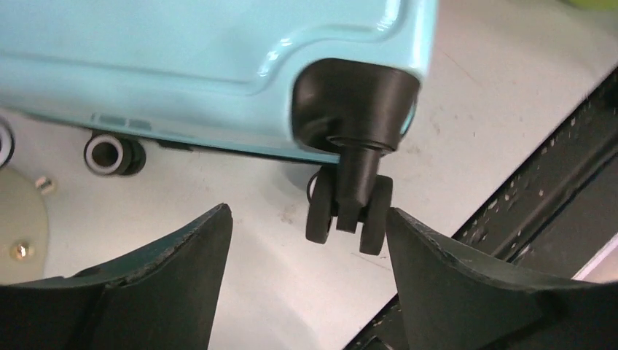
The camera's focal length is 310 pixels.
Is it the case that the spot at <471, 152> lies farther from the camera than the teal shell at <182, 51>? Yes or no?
yes
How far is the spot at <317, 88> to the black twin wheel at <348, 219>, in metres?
0.082 m
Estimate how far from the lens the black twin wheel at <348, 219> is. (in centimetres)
19.8 cm
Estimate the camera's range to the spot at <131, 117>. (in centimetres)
20.1 cm
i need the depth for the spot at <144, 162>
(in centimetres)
42.8 cm
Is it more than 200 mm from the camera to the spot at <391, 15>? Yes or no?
no
